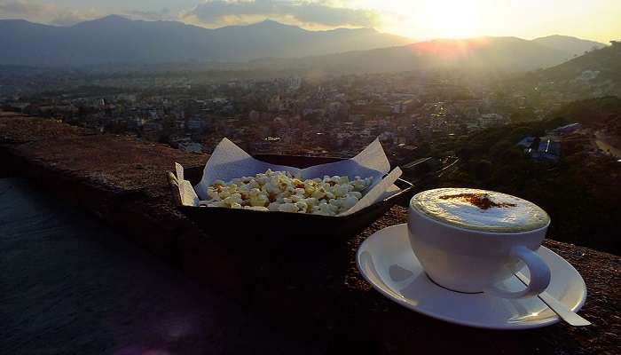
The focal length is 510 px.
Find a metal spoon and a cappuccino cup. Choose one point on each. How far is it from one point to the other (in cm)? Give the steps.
Metal spoon: at (557, 305), depth ~ 30.4 cm
Cappuccino cup: at (477, 240), depth ~ 31.8 cm
Difference across the image ~ 5.8 cm
Depth difference = 31.8 - 30.4 = 1.4 cm
Total distance = sqrt(difference across the image**2 + depth difference**2) = sqrt(5.8**2 + 1.4**2) = 6.0 cm
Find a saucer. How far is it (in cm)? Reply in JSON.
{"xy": [462, 307], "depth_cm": 32.1}
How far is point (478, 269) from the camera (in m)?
0.33
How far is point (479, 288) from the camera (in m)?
0.34
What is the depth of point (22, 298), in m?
0.47
